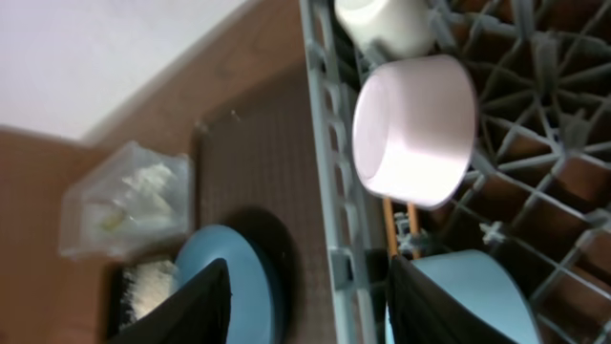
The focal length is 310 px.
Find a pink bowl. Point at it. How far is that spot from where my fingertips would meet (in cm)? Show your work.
Where the fingertips would meet: at (302, 284), depth ≈ 9.5 cm
Pink bowl: at (415, 129), depth ≈ 19.3 cm
Ahead = object depth - fingertip depth = 19.3 - 9.5 = 9.8 cm
Right of the fingertips ≈ 7.1 cm
Down from the fingertips ≈ -6.1 cm
Distance = sqrt(ahead^2 + right^2 + down^2) = sqrt(9.8^2 + 7.1^2 + (-6.1)^2) = 13.6 cm
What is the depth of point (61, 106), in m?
0.812
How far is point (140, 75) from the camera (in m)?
0.719
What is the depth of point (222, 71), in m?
0.555
